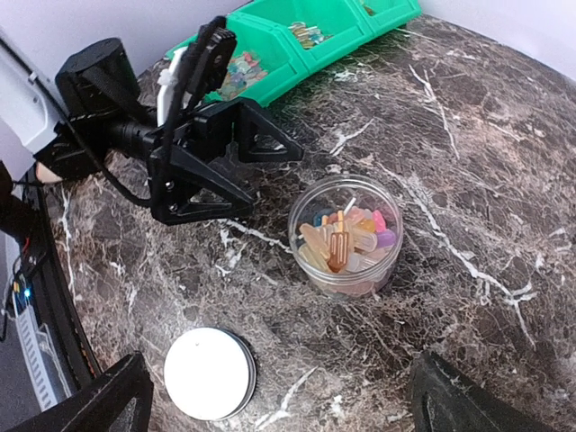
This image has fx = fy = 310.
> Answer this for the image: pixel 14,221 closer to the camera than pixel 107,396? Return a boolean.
False
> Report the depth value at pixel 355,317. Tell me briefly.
Somewhere near 237 millimeters.
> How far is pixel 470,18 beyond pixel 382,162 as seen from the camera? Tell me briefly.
I'd say 81 millimeters.
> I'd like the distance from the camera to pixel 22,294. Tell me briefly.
I'd estimate 350 millimeters.
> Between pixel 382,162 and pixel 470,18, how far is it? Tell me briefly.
Estimated: 369 millimeters.
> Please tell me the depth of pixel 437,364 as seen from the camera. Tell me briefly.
It's roughly 79 millimeters from the lens.
